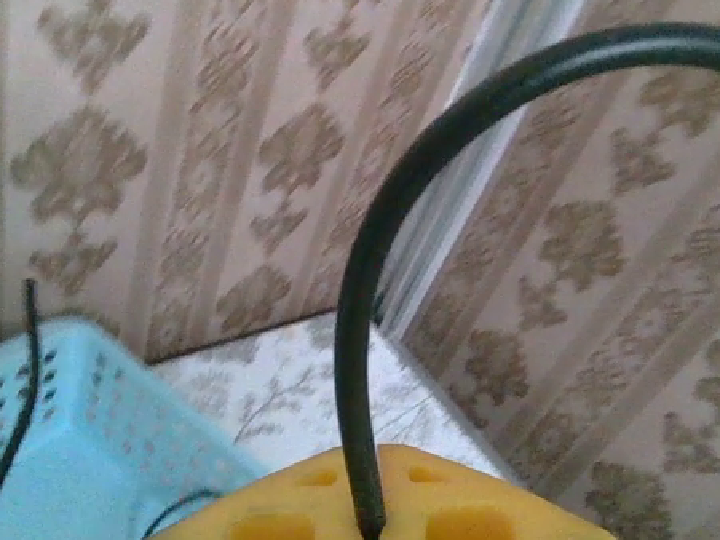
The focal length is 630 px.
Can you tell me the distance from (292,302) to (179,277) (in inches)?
5.05

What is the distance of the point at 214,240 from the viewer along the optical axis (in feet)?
1.368

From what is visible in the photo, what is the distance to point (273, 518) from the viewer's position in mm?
73

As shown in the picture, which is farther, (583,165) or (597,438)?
(597,438)

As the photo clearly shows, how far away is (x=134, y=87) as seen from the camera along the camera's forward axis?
305 mm

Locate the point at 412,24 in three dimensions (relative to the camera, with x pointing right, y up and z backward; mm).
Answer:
(34, 157, -392)

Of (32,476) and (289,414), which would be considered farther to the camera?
(289,414)

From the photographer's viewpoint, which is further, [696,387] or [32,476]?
[696,387]

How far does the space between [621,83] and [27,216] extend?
367 millimetres

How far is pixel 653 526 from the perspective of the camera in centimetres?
44.9

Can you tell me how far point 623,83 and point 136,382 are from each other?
1.154 ft

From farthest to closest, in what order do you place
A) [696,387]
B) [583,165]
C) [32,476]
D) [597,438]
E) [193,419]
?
[597,438] > [583,165] > [696,387] > [32,476] > [193,419]

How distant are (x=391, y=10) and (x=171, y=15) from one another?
0.141 metres

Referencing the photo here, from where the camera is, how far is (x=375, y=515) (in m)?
0.069

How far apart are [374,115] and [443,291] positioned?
192 mm

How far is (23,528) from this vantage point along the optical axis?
329 mm

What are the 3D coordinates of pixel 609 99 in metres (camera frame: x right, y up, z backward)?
(0.168, 0.115, -0.412)

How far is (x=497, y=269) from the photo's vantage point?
510 millimetres

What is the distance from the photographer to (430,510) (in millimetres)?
73

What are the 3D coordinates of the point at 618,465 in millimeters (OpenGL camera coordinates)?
(190, -143, -462)

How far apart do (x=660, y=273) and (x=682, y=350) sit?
5.2 centimetres

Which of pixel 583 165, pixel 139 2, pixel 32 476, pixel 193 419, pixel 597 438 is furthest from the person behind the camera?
pixel 597 438

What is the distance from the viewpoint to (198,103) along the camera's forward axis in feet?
1.099
